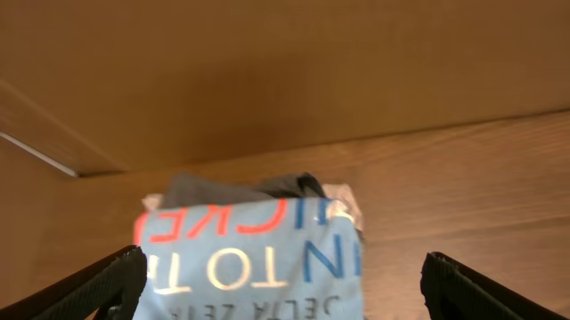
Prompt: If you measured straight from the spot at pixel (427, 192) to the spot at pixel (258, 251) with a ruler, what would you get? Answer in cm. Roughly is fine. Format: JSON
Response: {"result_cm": 28}

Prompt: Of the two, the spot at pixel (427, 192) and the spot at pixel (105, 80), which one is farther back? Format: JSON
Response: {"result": "spot at pixel (427, 192)"}

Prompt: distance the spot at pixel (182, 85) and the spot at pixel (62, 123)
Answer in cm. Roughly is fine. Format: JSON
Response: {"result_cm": 18}

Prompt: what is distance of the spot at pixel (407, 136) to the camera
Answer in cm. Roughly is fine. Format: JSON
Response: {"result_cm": 47}

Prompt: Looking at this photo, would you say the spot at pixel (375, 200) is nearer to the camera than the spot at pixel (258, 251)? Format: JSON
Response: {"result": false}

